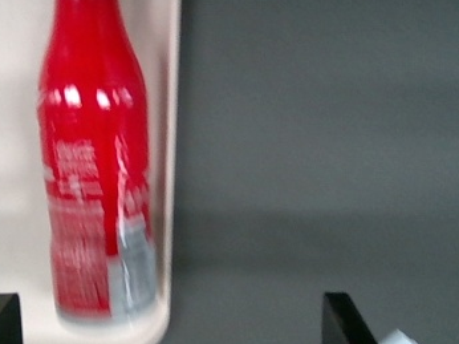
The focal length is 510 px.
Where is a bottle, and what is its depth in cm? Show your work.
Pixel: (90, 106)
Edges: (39, 123), (146, 117)
Size in pixels = √((146 - 39)² + (123 - 117)²) = 107 px
Physical size ≈ 4.9 cm
Distance from the camera = focal length × physical size / size in pixels = 510 × 4.9 / 107 = 23.4 cm
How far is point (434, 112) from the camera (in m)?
0.279
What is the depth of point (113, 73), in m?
0.231
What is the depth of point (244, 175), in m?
0.285
